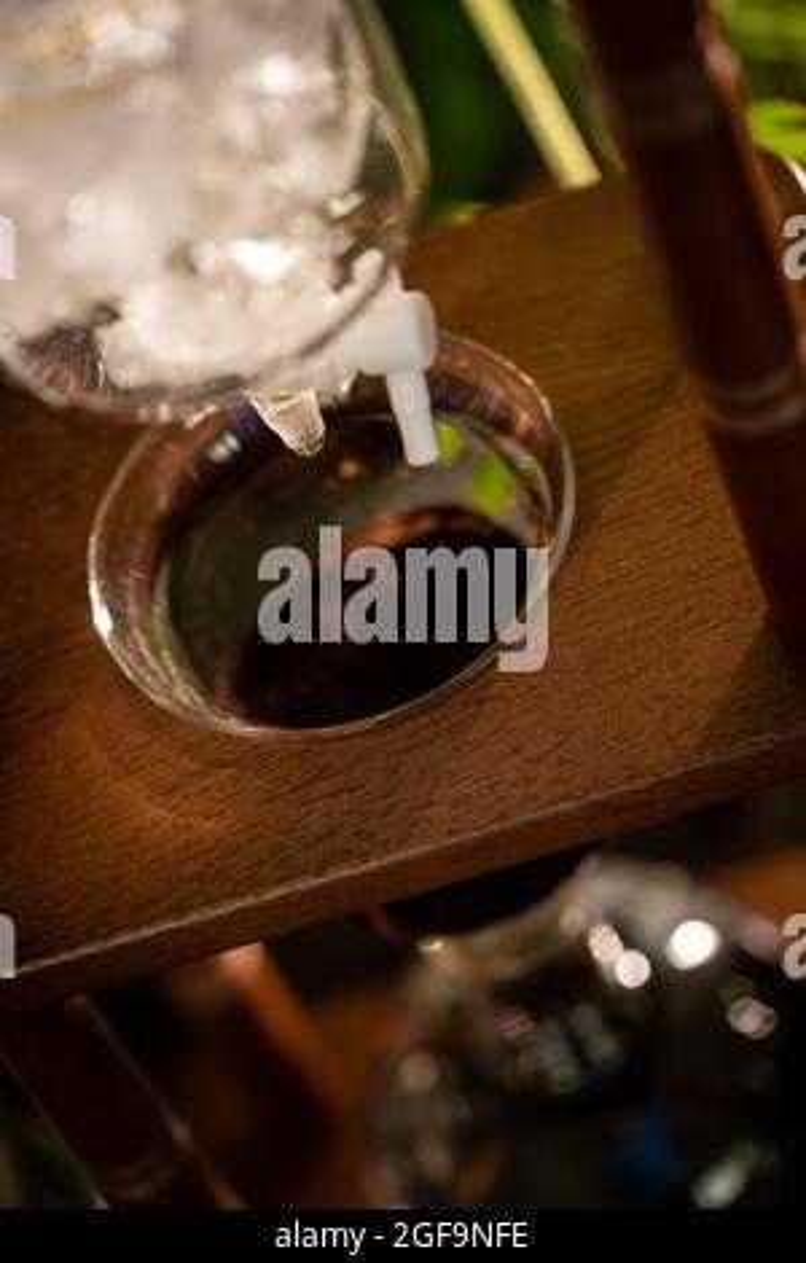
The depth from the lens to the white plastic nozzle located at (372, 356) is 520 mm.
